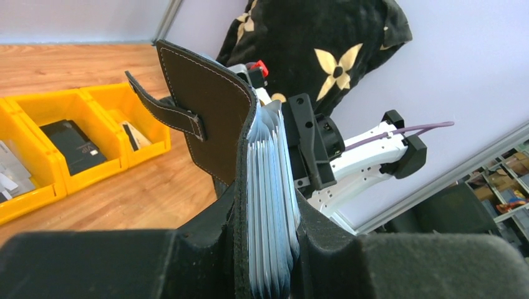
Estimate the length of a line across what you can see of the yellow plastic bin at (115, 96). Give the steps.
True span ≈ 18.5 cm
Opposite edges: (109, 85), (154, 156)
Apparent span = √((154 − 109)² + (156 − 85)²) = 84 px
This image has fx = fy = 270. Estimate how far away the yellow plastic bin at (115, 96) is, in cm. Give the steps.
Depth = focal length × true span / apparent span = 270 × 18.5 / 84 = 59.5 cm
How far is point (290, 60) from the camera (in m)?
0.650
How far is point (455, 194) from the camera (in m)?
2.423
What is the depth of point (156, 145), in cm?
60.6
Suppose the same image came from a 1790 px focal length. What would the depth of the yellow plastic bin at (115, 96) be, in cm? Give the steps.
Depth = focal length × true span / apparent span = 1790 × 18.5 / 84 = 394.2 cm
